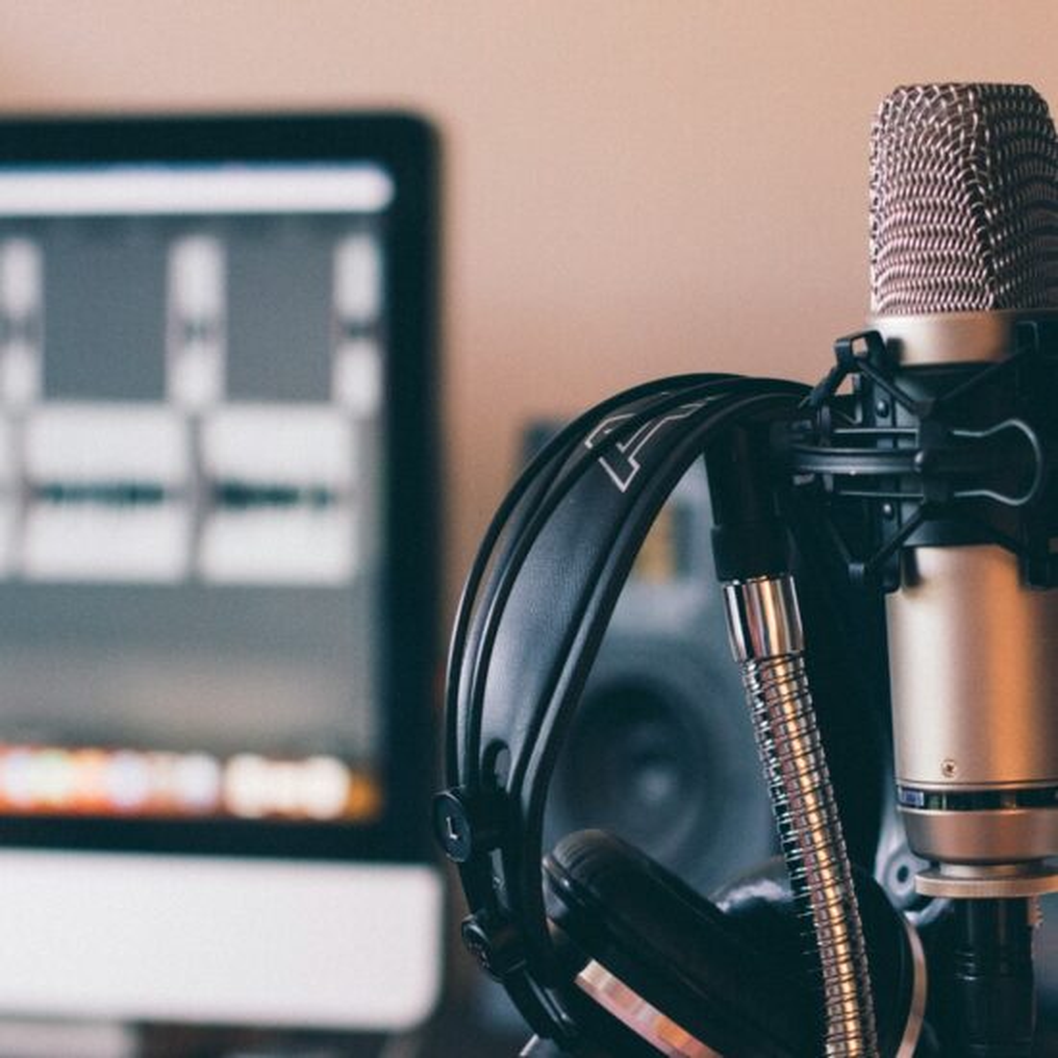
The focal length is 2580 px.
For my lab report, what is the width of the headphone adjustment slider at (x=468, y=822)?
Answer:
0.7 in
To grasp the headphone headband at (x=554, y=641), what opening width is needed?
Answer:
1.5 in
Compute the depth of the headphone adjustment slider at (x=468, y=822) in camera coordinates.
Answer:
26.9 in
